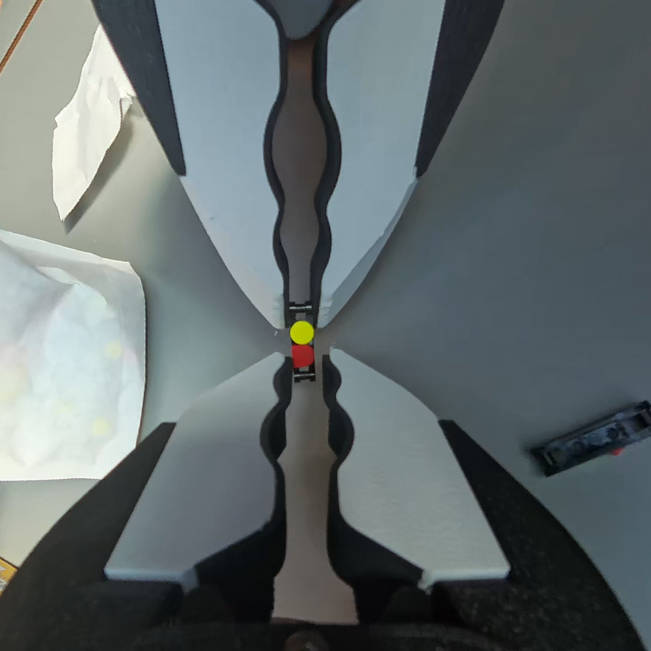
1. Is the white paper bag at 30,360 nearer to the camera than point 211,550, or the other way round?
Point 211,550
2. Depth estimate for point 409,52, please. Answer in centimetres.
Roughly 10.6 cm
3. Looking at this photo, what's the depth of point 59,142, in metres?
Roughly 0.355 m
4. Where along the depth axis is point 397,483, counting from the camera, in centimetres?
Roughly 7.6 cm
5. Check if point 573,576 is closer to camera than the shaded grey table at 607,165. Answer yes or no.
Yes
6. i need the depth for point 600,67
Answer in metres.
Roughly 0.138 m
